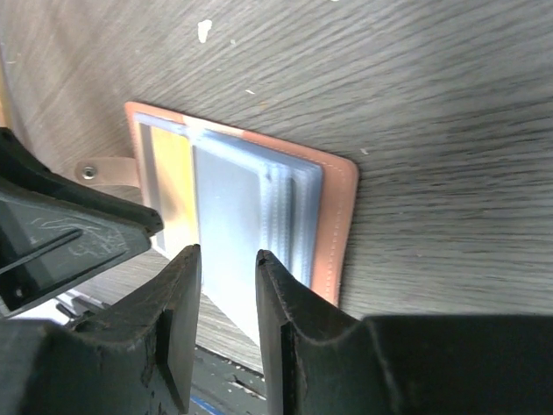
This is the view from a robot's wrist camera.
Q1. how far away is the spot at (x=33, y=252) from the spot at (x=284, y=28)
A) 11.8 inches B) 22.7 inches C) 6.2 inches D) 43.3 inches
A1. C)

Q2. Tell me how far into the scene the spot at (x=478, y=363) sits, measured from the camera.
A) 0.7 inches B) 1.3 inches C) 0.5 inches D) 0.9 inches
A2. B)

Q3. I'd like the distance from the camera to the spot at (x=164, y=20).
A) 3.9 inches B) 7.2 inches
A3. B)

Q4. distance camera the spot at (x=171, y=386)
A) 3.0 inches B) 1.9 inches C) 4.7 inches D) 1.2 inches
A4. A)

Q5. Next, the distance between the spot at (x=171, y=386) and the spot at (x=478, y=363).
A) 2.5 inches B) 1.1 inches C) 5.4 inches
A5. A)

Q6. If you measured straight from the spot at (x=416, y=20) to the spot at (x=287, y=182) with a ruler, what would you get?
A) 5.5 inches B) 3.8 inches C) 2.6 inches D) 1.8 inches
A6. C)

